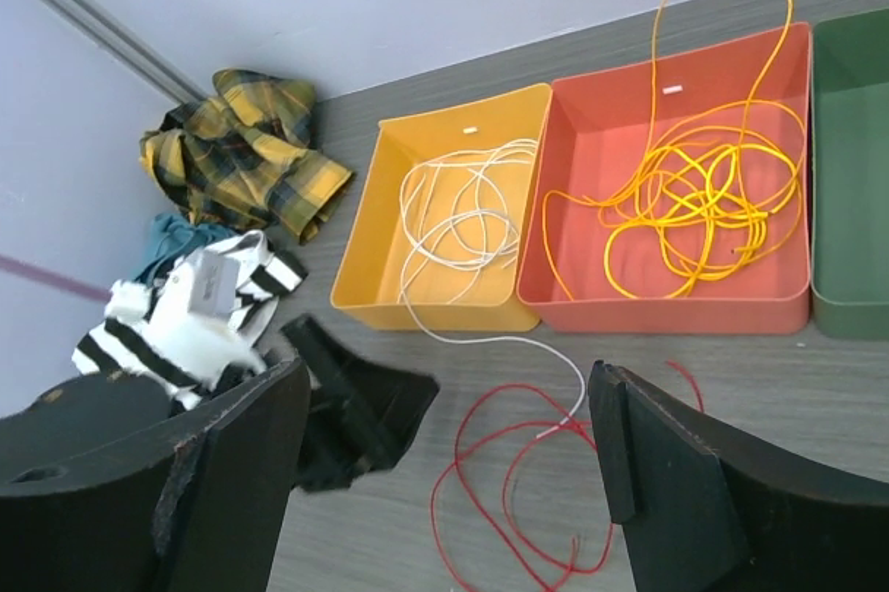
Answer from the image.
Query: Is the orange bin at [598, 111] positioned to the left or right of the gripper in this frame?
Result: right
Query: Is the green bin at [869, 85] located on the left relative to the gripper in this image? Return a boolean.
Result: False
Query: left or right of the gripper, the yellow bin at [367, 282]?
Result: For the yellow bin at [367, 282], it's left.
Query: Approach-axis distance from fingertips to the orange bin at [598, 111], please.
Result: About 0.358 m, forward only.
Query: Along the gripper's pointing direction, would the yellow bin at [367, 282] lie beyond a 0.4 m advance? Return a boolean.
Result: False
